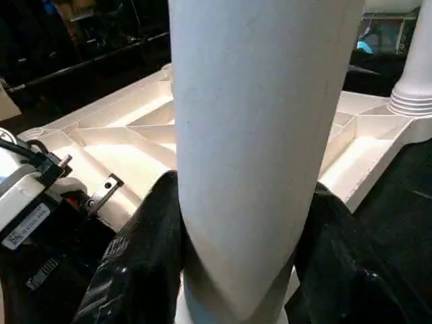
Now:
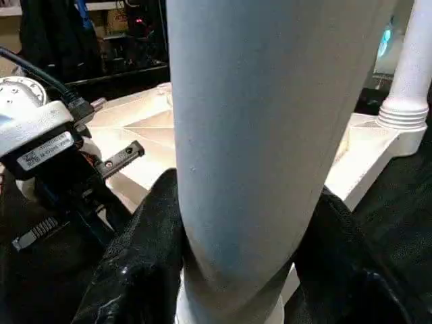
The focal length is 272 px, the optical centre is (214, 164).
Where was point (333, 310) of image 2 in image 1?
on the gripper
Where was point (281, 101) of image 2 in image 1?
out of view
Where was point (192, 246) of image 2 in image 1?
on the gripper
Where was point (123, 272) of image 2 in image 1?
on the gripper
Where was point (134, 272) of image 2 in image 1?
on the gripper
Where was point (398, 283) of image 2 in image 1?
on the gripper
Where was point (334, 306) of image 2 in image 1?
on the gripper
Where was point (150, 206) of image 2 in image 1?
on the gripper
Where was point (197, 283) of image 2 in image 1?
on the gripper
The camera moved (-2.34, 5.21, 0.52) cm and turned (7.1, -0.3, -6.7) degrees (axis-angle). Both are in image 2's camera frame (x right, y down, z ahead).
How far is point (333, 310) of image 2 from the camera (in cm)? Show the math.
Match in image 1: it moves with the camera, so can't triangulate
Depth by eye: about 6.3 cm
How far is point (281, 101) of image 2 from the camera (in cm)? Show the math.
Match in image 1: out of view, so can't triangulate
Depth by eye: about 4.4 cm
